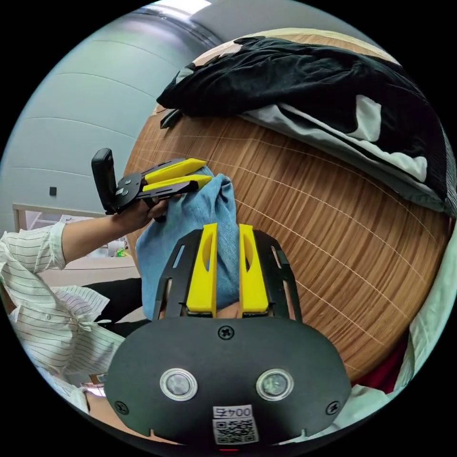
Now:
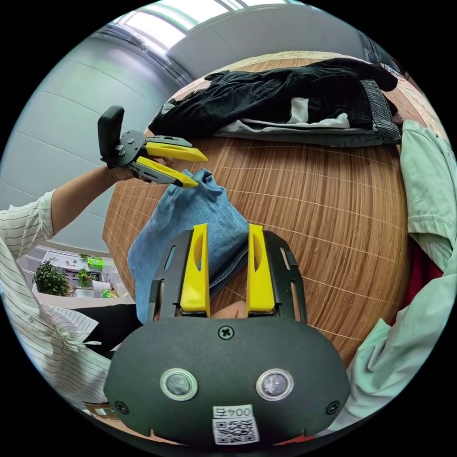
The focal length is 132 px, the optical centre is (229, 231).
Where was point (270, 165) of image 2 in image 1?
[308, 189]
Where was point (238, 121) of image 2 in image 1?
[275, 107]
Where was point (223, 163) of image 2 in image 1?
[246, 163]
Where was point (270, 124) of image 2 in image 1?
[323, 125]
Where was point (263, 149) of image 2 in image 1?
[304, 157]
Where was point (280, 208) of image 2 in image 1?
[304, 256]
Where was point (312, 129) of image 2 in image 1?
[381, 162]
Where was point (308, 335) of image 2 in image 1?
on the gripper
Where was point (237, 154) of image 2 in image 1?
[267, 154]
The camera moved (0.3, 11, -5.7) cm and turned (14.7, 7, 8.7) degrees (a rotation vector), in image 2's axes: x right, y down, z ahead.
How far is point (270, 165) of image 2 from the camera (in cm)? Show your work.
In image 1: (308, 189)
Lens distortion: too large to triangulate
Depth ≈ 26.0 cm
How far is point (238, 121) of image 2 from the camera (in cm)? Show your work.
In image 1: (275, 107)
Lens distortion: too large to triangulate
Depth ≈ 26.5 cm
